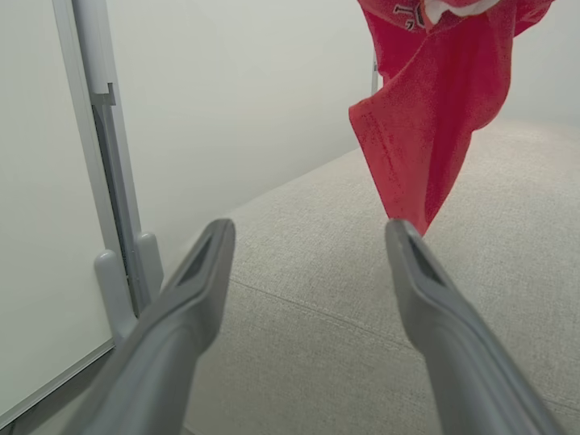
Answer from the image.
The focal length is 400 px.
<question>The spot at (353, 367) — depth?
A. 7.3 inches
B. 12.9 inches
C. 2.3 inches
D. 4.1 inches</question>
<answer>B. 12.9 inches</answer>
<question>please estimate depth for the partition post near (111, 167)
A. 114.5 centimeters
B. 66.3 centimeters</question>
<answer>B. 66.3 centimeters</answer>
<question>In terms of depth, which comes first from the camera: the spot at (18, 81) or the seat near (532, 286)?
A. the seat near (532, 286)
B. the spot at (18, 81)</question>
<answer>A. the seat near (532, 286)</answer>
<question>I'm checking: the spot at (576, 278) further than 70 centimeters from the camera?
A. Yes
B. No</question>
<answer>B. No</answer>
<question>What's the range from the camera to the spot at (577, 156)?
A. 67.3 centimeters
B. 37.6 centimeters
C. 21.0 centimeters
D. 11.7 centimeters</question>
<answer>A. 67.3 centimeters</answer>
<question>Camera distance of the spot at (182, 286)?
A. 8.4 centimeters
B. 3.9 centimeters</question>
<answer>A. 8.4 centimeters</answer>
